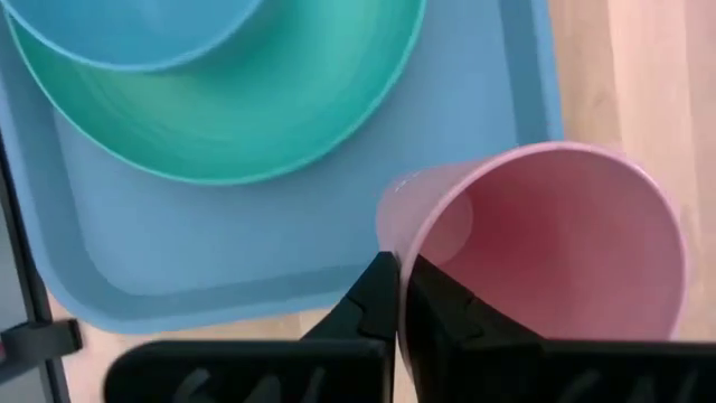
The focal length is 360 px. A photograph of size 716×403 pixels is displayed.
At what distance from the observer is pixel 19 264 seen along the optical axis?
0.852ft

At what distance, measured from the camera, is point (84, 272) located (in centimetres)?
25.2

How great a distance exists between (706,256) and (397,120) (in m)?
0.23

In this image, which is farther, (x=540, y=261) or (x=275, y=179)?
(x=275, y=179)

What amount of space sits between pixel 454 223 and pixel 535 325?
2.48 inches

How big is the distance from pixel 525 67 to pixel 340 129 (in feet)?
0.40

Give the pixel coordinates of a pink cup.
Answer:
[549, 242]

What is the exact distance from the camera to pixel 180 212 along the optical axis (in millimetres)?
250

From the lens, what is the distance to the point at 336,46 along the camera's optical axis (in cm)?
23.4

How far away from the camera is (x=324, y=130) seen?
22.2 centimetres

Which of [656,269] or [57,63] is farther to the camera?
[57,63]

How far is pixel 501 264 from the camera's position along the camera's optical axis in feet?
0.51

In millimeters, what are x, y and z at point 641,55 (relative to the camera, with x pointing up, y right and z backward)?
(97, 184, -232)

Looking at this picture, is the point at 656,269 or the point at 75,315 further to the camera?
the point at 75,315

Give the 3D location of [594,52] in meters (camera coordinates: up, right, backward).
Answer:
(0.099, 0.154, -0.234)

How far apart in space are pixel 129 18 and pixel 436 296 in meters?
0.26

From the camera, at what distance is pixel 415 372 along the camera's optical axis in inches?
3.29

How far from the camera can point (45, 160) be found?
240 millimetres
